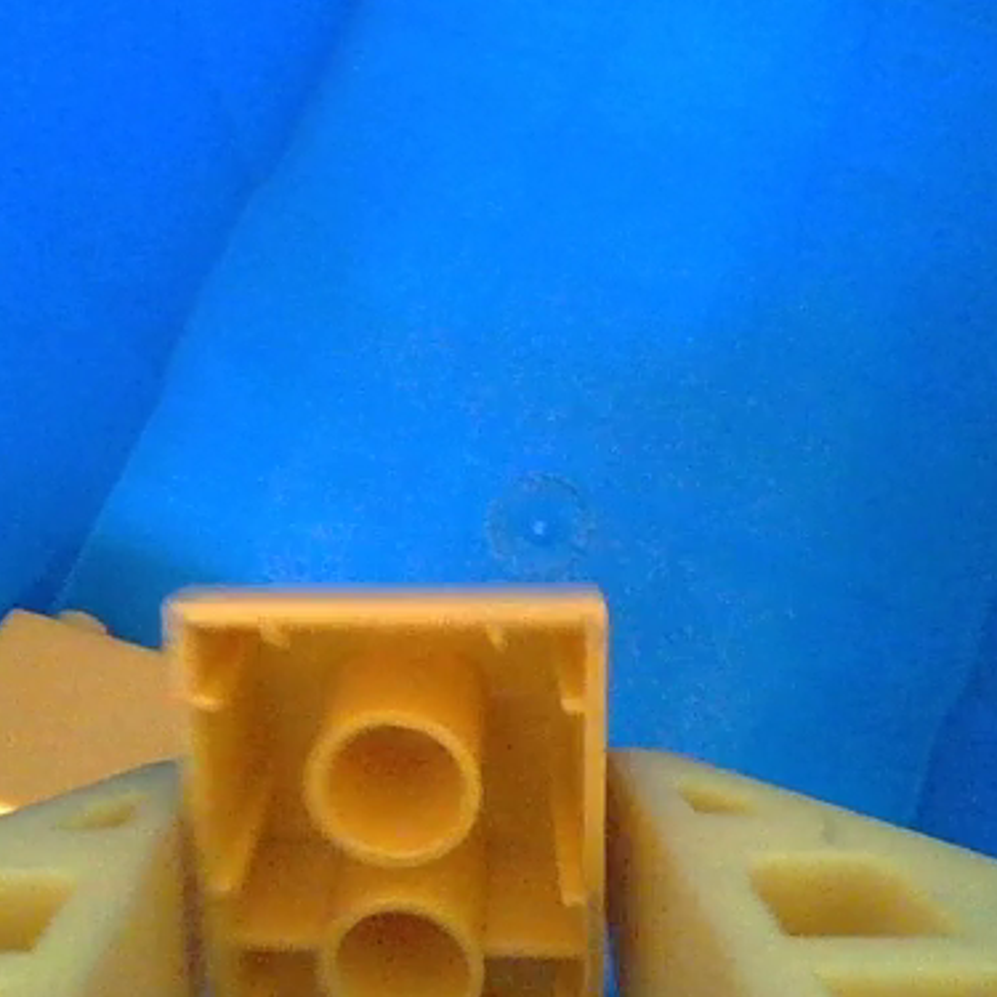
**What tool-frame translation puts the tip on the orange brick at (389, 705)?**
Left: 0.2 cm, then up: 2.0 cm, then back: 0.9 cm.

